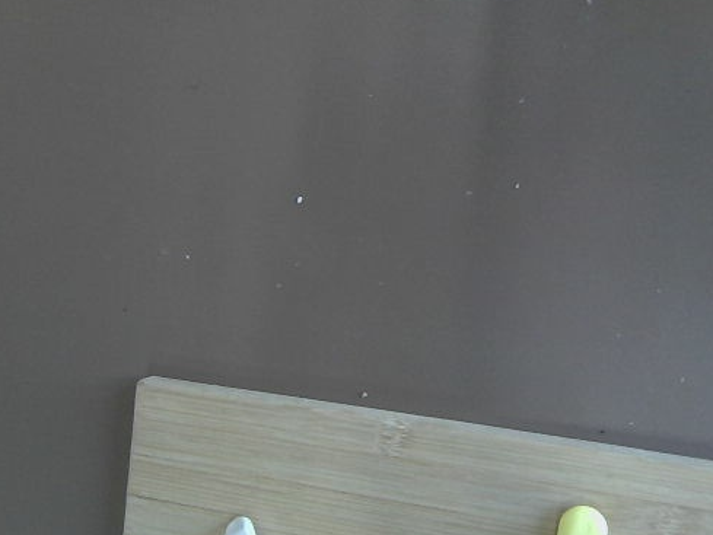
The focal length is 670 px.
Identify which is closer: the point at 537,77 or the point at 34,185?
the point at 537,77

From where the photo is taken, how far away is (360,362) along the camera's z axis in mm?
355

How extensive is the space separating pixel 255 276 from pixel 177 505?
0.427ft

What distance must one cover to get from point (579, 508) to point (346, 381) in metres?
0.13

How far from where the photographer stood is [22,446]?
0.40 m

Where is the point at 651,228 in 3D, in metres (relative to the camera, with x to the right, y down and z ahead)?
(0.142, -0.019, 0.326)

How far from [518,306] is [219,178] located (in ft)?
0.57

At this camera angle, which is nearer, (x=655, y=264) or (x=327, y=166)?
(x=655, y=264)

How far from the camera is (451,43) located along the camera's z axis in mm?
347

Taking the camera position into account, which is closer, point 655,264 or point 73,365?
point 655,264

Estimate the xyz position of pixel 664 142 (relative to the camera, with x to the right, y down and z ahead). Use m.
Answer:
(0.148, -0.060, 0.326)

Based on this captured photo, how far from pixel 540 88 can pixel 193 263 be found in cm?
20.5

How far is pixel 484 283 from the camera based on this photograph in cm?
34.2

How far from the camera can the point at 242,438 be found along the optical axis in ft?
1.15

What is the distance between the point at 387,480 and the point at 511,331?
0.10 m

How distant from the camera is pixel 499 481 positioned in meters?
0.33

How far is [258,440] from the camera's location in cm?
35.0

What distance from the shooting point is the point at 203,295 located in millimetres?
374

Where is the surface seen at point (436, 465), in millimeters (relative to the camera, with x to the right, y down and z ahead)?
(40, 98, 331)

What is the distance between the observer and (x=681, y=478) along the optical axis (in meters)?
0.31
